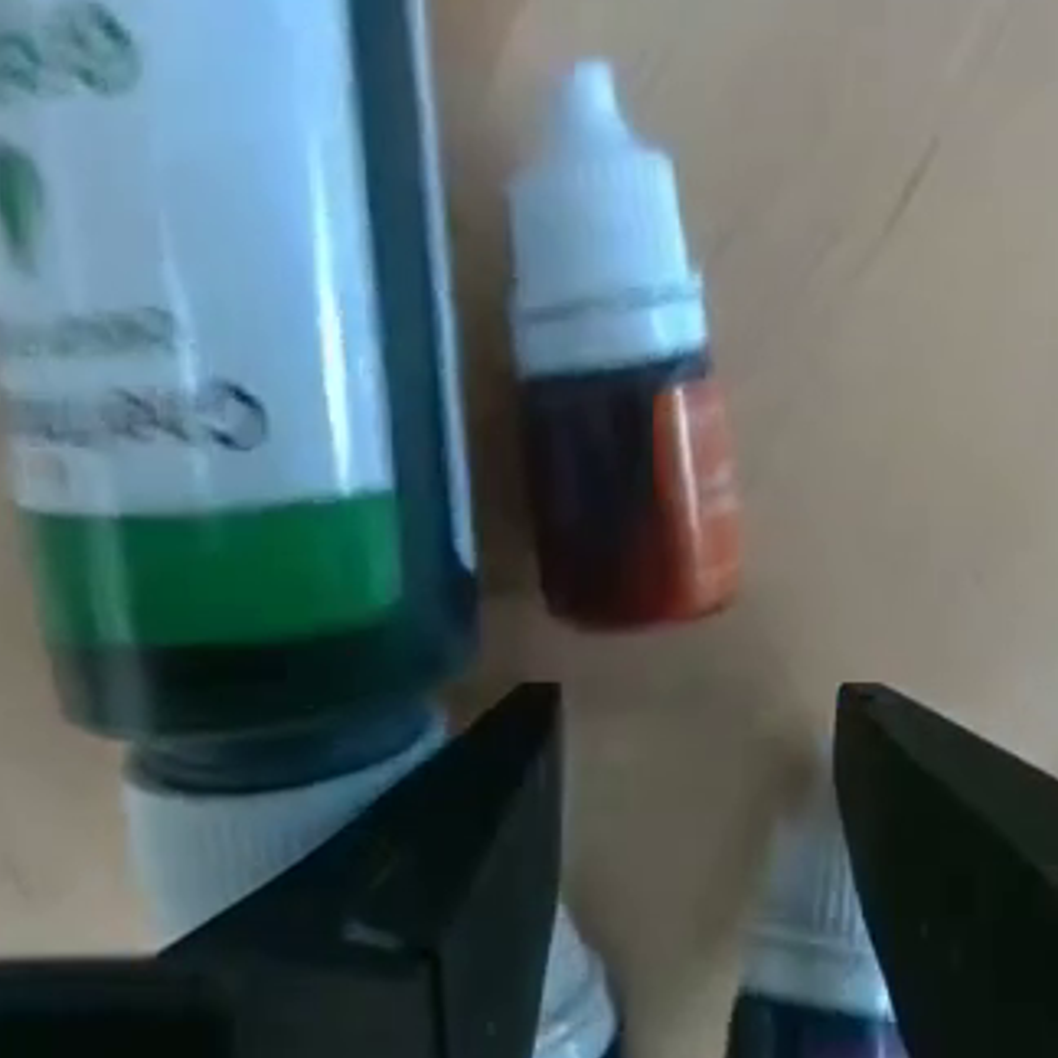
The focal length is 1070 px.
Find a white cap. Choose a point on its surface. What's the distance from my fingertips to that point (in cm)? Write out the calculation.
Where the fingertips would meet: at (727, 745), depth ≈ 10.9 cm
White cap: at (609, 305), depth ≈ 8.9 cm
Ahead = object depth - fingertip depth = 8.9 - 10.9 = -2.0 cm
Right of the fingertips ≈ -1.2 cm
Down from the fingertips ≈ -4.0 cm
Straight-line distance = √(ahead² + right² + down²) = √((-2.0)² + (-1.2)² + (-4.0)²) = 4.6 cm
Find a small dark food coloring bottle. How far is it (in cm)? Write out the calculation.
Position in the image: (631, 452)
Edge pixels: (582, 63), (649, 624)
Size in the image = √((649 - 582)² + (624 - 63)²) = 565 px
True size ≈ 4.8 cm
Distance = focal length × true size / size in the image = 1070 × 4.8 / 565 = 9.1 cm
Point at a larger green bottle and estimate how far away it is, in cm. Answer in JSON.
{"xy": [187, 112], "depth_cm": 6.6}
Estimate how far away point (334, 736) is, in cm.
8.0
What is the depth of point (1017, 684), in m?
0.118
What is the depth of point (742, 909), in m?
0.121
